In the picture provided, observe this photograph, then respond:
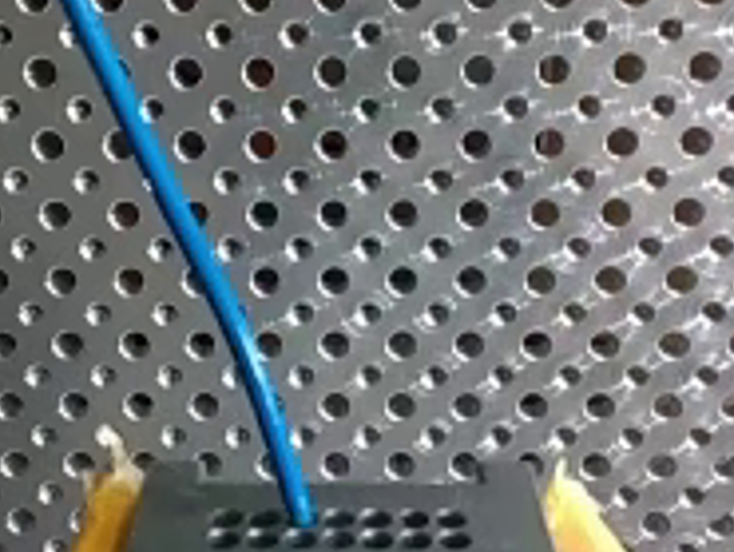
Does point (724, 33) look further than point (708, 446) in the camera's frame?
No

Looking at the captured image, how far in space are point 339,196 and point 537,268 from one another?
62mm

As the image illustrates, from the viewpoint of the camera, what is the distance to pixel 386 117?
335mm

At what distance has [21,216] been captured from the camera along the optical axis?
342mm

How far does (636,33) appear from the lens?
0.329 meters

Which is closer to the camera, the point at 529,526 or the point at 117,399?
the point at 529,526

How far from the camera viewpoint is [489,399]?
0.361 metres

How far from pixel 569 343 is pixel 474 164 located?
0.202 ft

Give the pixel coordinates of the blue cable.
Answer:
(176,216)

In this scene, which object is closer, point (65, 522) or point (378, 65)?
point (378, 65)

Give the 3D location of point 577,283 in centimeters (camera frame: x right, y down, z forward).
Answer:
(6.1, 0.2, 35.0)

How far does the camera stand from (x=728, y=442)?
36.6 cm

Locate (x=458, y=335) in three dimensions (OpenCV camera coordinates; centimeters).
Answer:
(2.7, 1.8, 35.5)

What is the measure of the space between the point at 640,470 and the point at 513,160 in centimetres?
10.6

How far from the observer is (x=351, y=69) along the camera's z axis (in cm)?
33.1

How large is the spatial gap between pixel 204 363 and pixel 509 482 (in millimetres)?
245

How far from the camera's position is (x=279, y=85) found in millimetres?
332

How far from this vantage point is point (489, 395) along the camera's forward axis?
1.183ft
